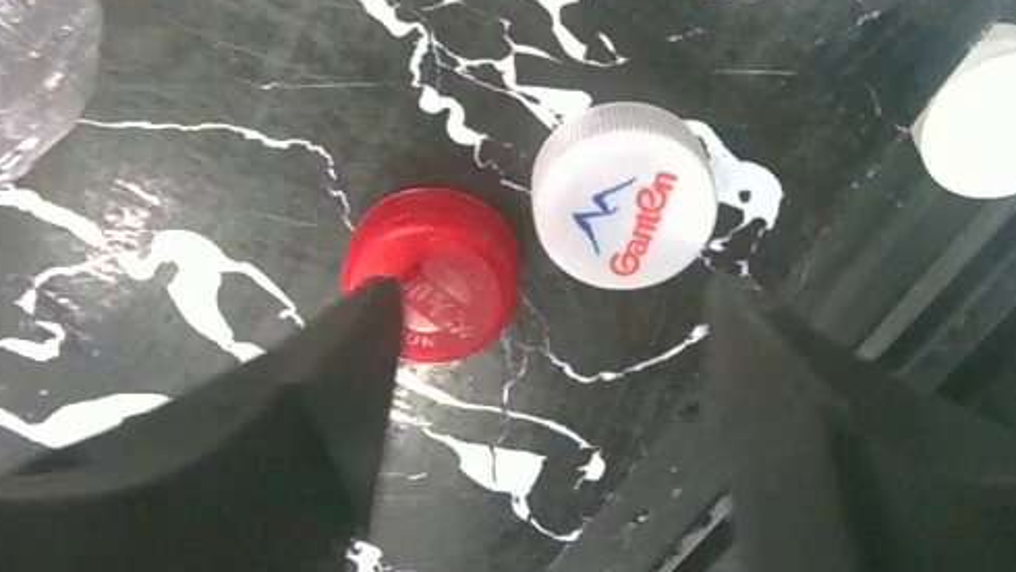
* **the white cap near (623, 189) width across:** 3cm
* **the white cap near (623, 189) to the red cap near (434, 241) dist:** 3cm
